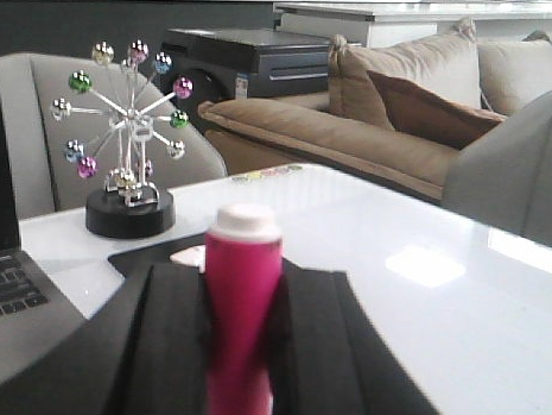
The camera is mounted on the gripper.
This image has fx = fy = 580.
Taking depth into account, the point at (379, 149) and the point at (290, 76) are 26.4 inches apart.
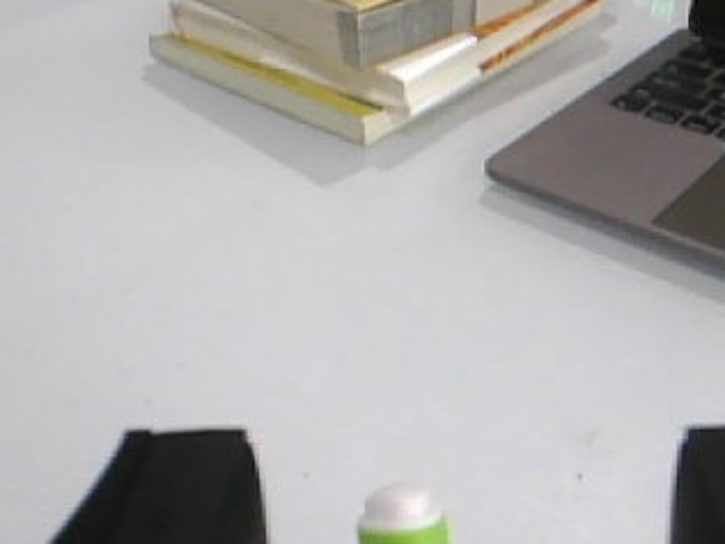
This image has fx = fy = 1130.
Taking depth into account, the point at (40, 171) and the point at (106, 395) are 6.3 inches apart.
